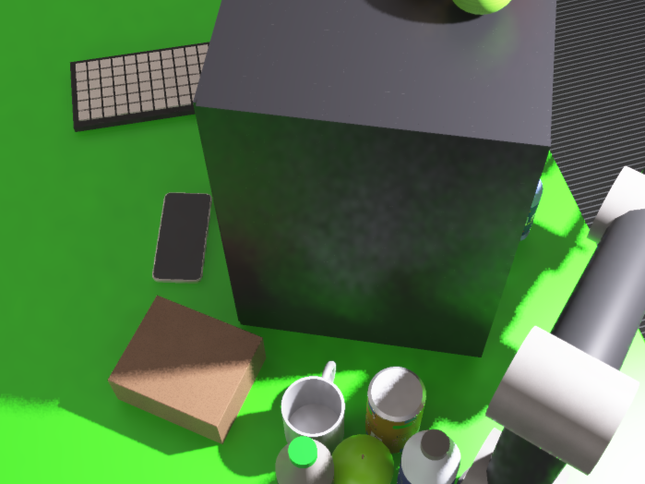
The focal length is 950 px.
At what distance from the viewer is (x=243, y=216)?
1.010 m

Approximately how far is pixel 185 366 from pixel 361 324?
0.736 feet

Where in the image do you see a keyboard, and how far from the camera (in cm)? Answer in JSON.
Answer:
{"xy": [136, 86], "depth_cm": 143.7}

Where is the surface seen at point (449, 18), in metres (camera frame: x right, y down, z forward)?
(0.121, -0.212, 0.903)

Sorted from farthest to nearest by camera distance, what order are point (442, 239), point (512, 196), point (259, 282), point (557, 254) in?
point (557, 254)
point (259, 282)
point (442, 239)
point (512, 196)

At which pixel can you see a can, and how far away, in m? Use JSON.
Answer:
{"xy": [395, 406], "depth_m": 1.064}

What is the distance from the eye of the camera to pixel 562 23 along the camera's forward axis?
272.6 cm

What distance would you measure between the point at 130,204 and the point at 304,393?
39.7 cm

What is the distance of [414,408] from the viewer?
1.063 meters

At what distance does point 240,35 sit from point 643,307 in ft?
1.464

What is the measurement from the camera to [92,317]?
126.1 centimetres

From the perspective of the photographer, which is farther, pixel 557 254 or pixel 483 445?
pixel 557 254

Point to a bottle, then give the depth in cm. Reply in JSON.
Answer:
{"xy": [427, 471], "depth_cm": 101.1}

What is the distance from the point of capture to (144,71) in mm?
1453

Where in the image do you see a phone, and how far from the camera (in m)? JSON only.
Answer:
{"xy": [183, 237], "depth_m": 1.311}

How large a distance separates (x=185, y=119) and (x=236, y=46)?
1.804ft

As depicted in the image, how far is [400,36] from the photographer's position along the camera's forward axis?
0.893m

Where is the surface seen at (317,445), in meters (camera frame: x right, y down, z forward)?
(-0.005, 0.219, 1.018)

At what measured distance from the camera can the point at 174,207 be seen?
4.386 feet

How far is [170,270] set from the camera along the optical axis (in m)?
1.286
